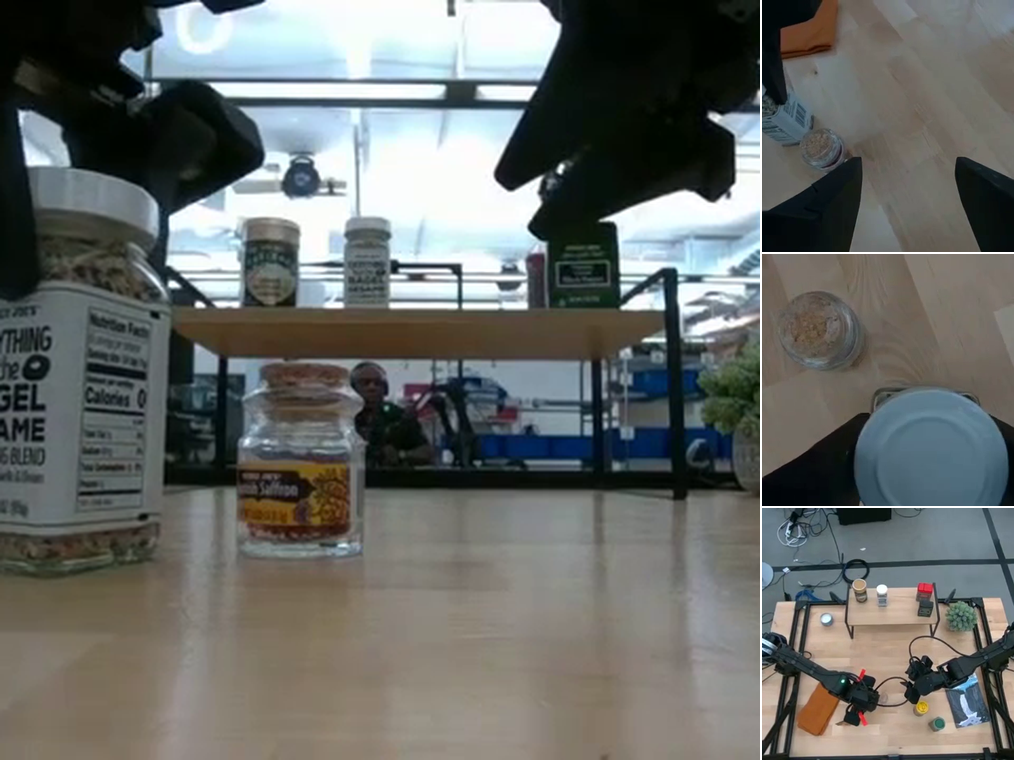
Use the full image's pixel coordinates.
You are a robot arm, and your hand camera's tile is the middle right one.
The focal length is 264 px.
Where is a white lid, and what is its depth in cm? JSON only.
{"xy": [931, 453], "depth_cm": 7.3}
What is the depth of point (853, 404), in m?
0.180
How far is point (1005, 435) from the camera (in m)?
0.082
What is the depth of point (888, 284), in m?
0.178
